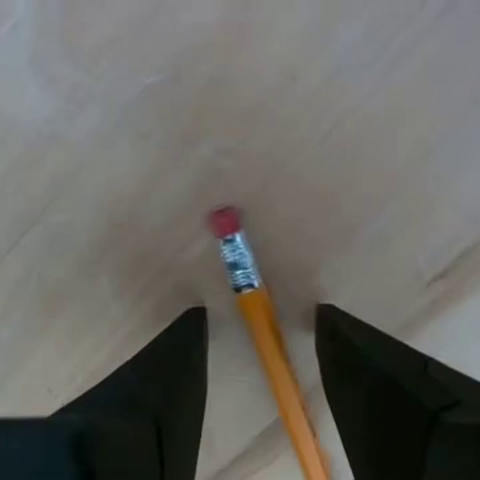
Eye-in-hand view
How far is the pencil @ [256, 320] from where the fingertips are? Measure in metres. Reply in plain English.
The gap from the gripper tips to the pencil @ [256, 320] is around 0.006 m.
